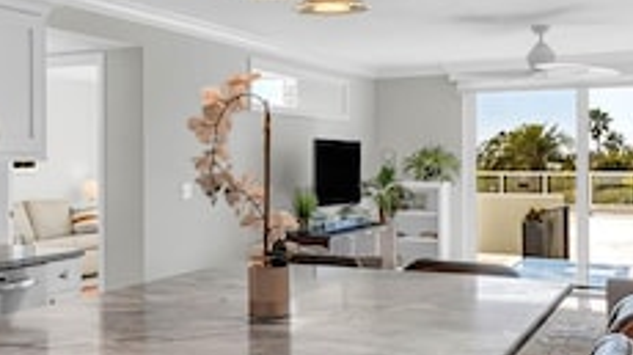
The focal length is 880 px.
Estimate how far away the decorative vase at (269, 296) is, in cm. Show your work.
Endpoints: (263, 262), (263, 322)
Physical size ≈ 16.8 cm
Size in pixels = 322 - 262 = 60 px
Depth = focal length · physical size / size in pixels = 880 · 16.8 / 60 = 246.4 cm
